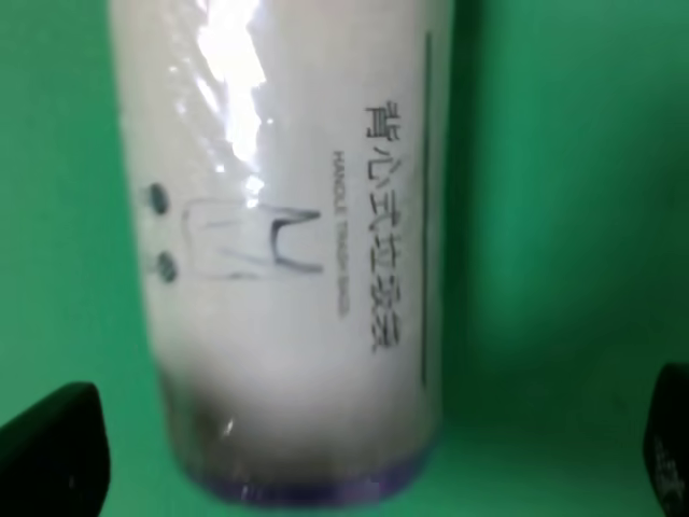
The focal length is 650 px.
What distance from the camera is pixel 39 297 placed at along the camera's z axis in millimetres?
170

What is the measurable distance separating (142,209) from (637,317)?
0.439 feet

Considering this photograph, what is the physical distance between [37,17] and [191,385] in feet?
0.307

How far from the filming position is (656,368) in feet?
0.607

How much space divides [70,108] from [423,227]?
9.3 cm

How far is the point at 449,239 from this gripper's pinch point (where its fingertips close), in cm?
6.5

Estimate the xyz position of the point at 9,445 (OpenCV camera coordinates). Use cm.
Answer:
(-4.9, 2.6, 9.5)

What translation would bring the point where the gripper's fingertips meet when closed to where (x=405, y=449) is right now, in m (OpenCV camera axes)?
(0.007, 0.007, 0.005)

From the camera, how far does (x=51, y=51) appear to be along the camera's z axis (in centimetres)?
15.3

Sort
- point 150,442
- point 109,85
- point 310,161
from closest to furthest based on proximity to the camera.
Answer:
1. point 310,161
2. point 109,85
3. point 150,442

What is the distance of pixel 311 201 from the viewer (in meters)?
0.109

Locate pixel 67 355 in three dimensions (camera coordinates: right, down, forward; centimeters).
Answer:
(-7.5, 2.5, 17.5)

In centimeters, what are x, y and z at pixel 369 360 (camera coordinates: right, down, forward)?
(0.4, 1.8, 12.0)

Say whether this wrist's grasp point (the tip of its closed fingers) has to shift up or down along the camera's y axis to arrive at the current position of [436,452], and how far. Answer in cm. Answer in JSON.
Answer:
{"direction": "down", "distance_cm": 2.4}

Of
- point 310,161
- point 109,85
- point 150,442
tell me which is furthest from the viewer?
point 150,442

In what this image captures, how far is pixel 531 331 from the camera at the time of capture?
0.180 meters

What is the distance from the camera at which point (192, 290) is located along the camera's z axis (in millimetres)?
117

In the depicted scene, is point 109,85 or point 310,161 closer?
point 310,161

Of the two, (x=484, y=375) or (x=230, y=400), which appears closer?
(x=230, y=400)

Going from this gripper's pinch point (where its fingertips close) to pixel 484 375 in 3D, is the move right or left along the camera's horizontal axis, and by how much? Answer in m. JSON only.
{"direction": "right", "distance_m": 0.034}

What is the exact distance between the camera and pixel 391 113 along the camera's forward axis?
0.110 meters

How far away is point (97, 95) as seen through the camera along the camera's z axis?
6.17 inches

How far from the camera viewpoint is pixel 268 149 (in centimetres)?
10.5

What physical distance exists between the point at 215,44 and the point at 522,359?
0.400 feet

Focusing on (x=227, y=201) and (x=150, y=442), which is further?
(x=150, y=442)

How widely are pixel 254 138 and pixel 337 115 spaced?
0.014m
